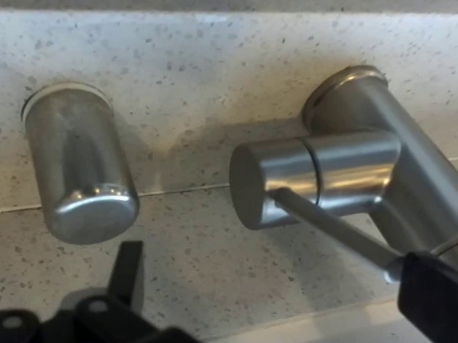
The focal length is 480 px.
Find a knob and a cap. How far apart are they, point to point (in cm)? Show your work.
Knob: at (280, 179), depth ≈ 22.6 cm
Cap: at (81, 169), depth ≈ 20.6 cm
Difference across the image ≈ 9.0 cm
Depth difference = 22.6 − 20.6 = 2.0 cm
Total distance = √(difference across the image² + depth difference²) = √(9.0² + 2.0²) = 9.2 cm
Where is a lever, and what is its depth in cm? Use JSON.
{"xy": [335, 230], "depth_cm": 18.5}
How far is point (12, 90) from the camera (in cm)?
22.4
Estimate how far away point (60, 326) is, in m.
0.12
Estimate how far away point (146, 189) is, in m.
0.31
